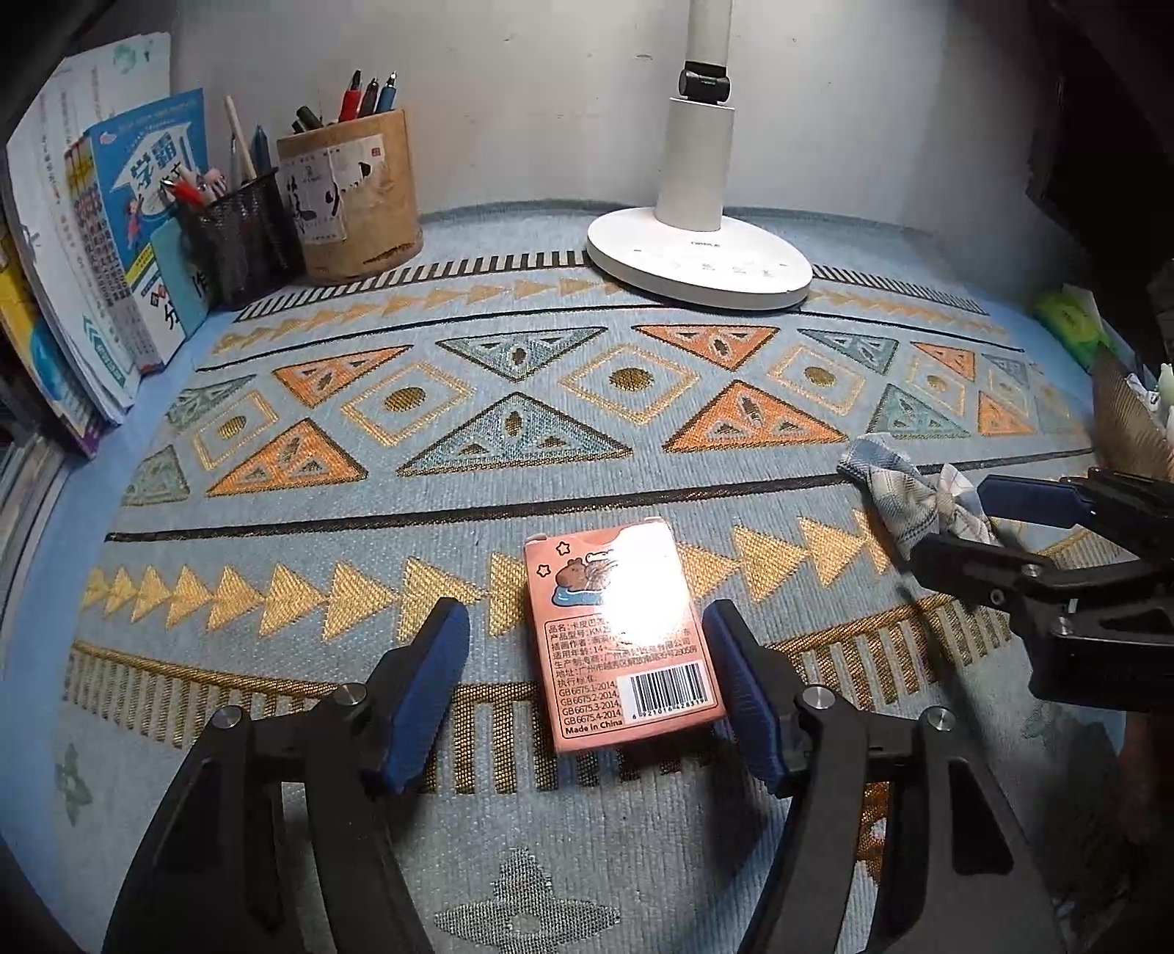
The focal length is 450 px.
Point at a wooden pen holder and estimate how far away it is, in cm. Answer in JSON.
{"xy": [344, 177], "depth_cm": 20.8}
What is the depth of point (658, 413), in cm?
18.1
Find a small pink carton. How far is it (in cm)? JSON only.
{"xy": [617, 627], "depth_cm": 10.4}
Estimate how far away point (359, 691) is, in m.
0.073
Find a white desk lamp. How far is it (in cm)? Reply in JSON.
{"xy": [682, 249], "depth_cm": 25.5}
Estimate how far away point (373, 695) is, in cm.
7.4
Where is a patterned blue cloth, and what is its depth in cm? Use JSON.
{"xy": [915, 505], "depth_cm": 13.4}
